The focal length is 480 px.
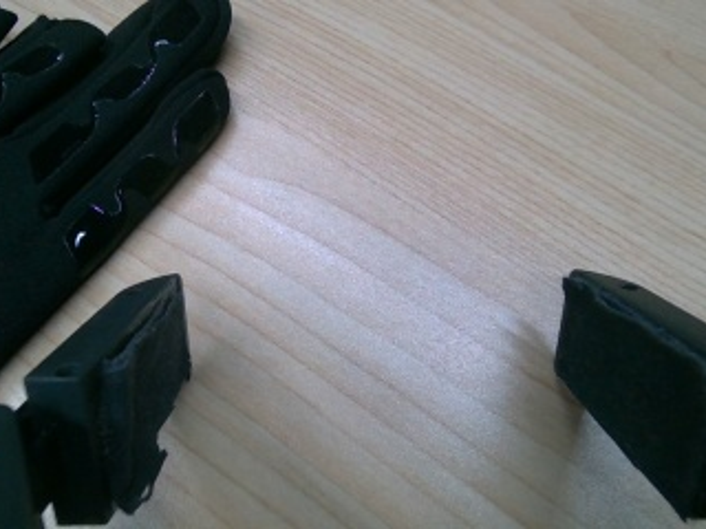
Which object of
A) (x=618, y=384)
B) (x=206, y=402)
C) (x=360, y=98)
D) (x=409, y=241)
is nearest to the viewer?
(x=618, y=384)

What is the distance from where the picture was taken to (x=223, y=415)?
99 mm

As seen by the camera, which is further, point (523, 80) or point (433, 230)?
point (523, 80)

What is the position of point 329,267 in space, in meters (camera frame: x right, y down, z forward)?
(-0.006, 0.001, 0.115)

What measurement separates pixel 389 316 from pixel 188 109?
7.5 cm

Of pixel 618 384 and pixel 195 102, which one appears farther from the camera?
pixel 195 102

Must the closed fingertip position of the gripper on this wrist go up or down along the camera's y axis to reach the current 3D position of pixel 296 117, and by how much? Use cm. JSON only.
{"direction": "up", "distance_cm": 4.8}

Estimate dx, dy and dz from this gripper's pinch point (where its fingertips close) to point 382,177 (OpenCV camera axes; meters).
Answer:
(0.004, -0.030, 0.016)

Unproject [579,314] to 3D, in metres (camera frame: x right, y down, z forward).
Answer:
(0.039, 0.009, 0.084)

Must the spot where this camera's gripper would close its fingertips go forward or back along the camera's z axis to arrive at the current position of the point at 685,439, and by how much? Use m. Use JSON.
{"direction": "back", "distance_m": 0.049}

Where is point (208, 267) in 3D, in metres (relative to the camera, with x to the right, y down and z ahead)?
(-0.035, 0.001, 0.114)

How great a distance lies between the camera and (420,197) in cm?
12.6

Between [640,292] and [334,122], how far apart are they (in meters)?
0.089

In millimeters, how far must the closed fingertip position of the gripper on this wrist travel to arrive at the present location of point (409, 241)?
18

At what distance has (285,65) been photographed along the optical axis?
0.145 metres

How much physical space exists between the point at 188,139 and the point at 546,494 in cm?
11.6

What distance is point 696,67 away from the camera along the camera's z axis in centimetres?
15.4

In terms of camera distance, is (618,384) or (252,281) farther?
(252,281)

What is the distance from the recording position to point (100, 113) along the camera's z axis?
11.8 cm

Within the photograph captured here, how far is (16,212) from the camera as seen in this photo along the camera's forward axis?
105 millimetres

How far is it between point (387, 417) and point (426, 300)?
2.8cm

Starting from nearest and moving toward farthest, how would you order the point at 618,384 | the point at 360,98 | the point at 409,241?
the point at 618,384, the point at 409,241, the point at 360,98

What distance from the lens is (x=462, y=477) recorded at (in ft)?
0.317

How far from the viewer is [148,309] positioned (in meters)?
0.073

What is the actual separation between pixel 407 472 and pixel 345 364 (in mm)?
25

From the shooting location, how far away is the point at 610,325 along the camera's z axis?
76 millimetres
